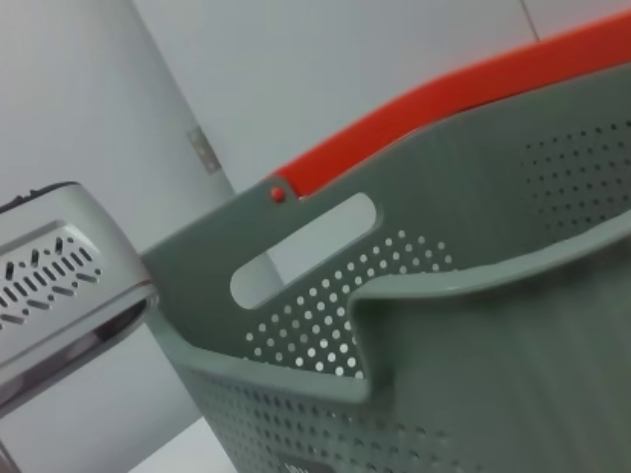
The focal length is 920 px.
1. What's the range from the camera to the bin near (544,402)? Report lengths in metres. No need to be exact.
It's roughly 0.23 m from the lens.
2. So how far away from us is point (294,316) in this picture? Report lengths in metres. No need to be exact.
Looks like 0.56 m.
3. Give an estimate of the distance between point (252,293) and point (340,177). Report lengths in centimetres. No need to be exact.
They're about 33 cm apart.
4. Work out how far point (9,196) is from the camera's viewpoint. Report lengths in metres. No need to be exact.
The depth is 0.79 m.
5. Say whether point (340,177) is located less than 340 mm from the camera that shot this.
no
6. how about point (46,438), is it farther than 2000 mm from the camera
no
